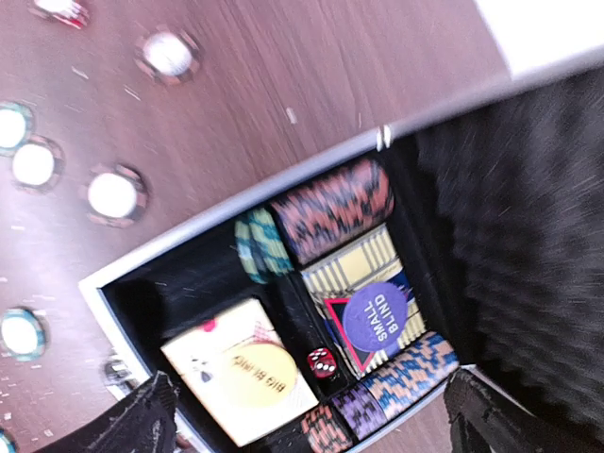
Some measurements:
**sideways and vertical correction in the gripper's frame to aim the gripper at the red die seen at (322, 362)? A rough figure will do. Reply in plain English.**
It's 0.01 meters right and 0.08 meters down.

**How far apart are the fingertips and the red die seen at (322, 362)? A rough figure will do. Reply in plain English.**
Distance from the fingertips to the red die seen at (322, 362): 0.12 meters.

